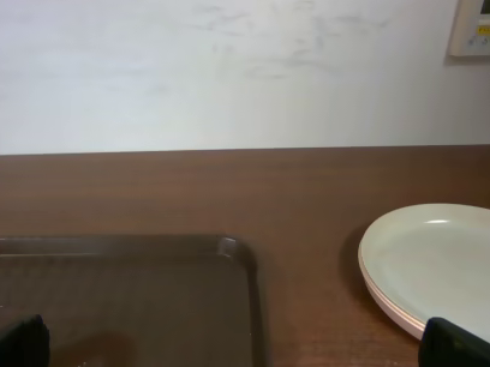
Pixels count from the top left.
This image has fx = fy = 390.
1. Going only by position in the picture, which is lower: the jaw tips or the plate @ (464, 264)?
The jaw tips are lower in the picture.
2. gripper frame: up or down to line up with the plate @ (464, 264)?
In the gripper frame, pointing straight at the plate @ (464, 264) requires the gripper to move down.
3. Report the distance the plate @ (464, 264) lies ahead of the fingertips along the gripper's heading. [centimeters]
Close to 22.7 cm.
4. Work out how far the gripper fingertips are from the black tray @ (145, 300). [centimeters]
The black tray @ (145, 300) is 25.7 cm away.
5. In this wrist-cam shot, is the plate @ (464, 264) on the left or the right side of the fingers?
Right.
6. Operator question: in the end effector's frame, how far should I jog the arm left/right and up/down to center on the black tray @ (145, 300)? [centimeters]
Shift 7.5 cm to the left and 15.2 cm down.
